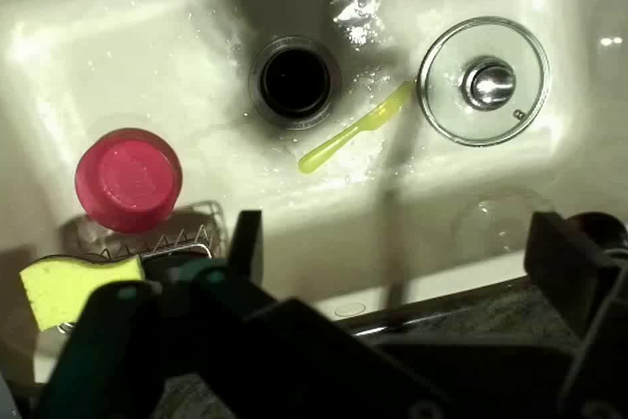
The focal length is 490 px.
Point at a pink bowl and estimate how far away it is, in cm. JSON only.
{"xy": [129, 181], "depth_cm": 61.9}
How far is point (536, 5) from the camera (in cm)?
59.1
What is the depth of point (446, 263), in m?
0.51
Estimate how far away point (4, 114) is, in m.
0.56
